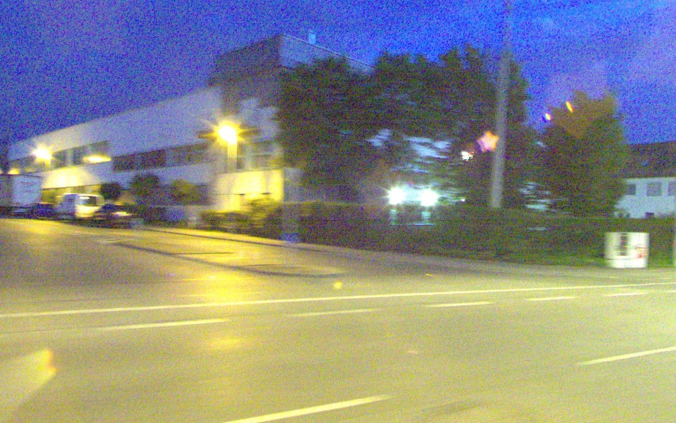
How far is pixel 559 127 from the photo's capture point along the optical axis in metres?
26.8

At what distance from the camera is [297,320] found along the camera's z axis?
7.88 meters

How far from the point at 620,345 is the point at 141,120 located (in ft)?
148

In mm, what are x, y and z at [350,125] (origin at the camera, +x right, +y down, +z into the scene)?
(638, -4405, 27558)

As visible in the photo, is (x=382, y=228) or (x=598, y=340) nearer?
(x=598, y=340)

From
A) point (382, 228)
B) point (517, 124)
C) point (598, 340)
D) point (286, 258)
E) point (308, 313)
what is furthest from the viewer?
point (517, 124)

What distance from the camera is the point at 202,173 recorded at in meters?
38.9

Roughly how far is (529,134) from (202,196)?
2333 cm

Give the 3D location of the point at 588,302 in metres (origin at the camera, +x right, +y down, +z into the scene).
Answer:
(5.46, 1.93, 11.40)

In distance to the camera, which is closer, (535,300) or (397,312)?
(397,312)

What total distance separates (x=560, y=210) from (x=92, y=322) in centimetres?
2454

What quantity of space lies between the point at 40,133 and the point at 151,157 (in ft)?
67.5

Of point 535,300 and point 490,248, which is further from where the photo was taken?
point 490,248

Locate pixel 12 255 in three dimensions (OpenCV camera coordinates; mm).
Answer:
(-10106, 1294, 15309)

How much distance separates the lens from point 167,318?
7.65 m

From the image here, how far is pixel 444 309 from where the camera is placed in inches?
377

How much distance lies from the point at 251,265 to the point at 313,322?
813cm

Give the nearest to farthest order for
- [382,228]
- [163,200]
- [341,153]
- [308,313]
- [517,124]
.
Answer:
[308,313] < [382,228] < [341,153] < [517,124] < [163,200]

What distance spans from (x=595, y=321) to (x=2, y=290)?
10935mm

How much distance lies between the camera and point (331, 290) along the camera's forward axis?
11.5 meters

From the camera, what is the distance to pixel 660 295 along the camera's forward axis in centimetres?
1356

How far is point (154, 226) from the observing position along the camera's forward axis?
36.3 meters

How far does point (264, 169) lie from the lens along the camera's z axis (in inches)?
1342
